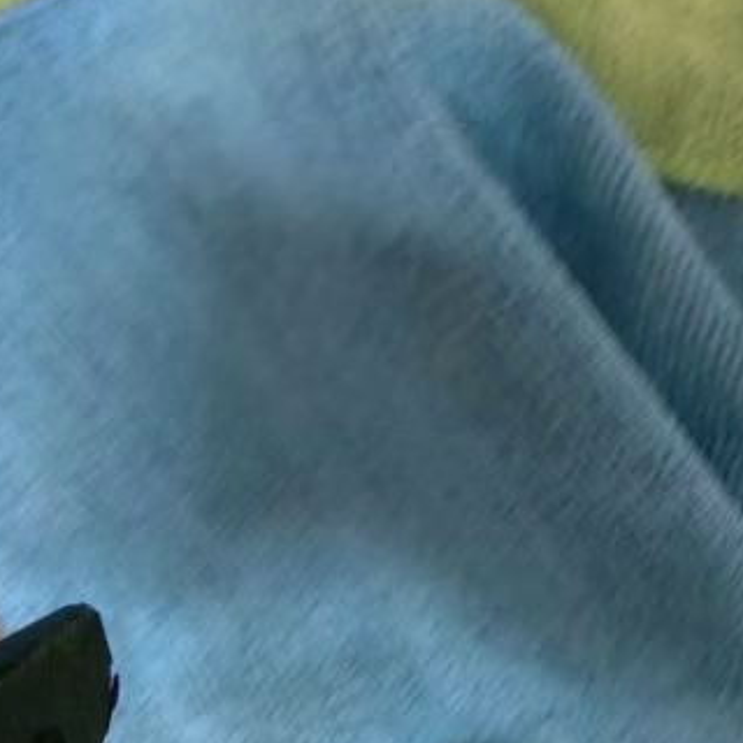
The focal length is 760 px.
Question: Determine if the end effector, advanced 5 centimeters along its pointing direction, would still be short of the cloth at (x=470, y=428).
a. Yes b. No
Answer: b

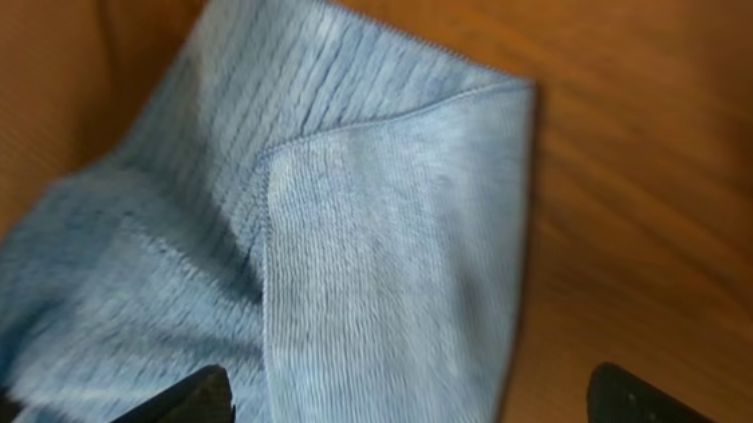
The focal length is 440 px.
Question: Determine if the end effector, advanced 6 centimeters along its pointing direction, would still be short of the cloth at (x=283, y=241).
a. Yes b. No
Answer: a

